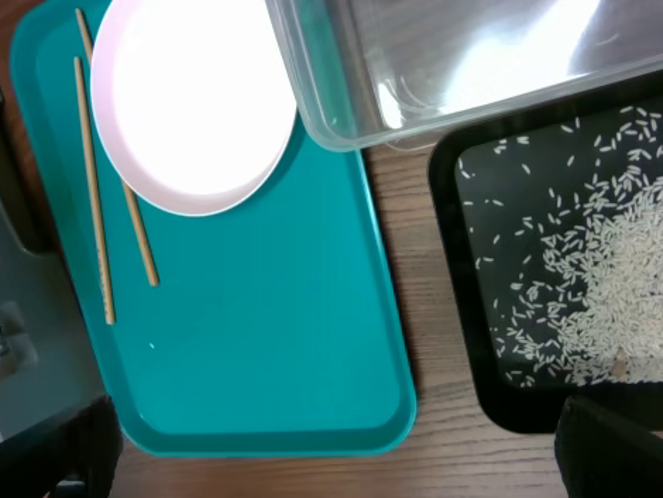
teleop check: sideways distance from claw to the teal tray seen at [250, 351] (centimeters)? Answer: left 7.4 centimeters
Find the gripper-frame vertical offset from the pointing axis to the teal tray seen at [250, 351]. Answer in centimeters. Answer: down 16.5 centimeters
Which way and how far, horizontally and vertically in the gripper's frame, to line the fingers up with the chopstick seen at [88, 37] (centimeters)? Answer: left 21.1 centimeters, then up 7.7 centimeters
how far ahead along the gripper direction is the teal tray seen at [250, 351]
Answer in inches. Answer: 9.6 inches
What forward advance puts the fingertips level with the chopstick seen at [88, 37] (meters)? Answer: 0.349 meters
